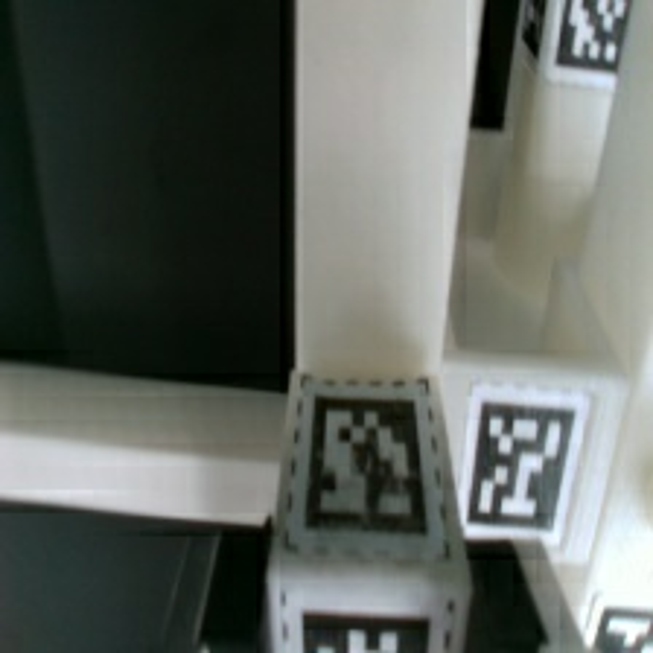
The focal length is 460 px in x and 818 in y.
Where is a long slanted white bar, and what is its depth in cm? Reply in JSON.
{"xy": [383, 85], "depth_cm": 8.0}
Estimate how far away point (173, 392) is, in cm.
22.2
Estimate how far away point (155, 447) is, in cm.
20.4
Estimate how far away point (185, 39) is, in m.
0.181
